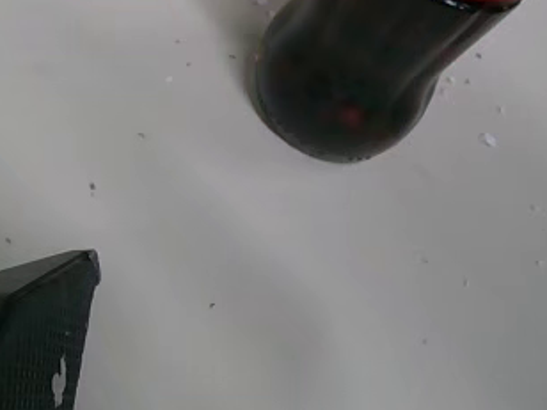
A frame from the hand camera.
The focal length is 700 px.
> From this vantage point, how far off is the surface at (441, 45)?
around 183 millimeters
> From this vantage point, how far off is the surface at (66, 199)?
around 192 millimeters
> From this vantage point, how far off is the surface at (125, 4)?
around 230 millimeters
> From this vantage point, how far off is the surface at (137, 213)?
around 197 millimeters
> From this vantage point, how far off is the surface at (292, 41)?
around 209 millimeters
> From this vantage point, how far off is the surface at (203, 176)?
around 210 millimeters
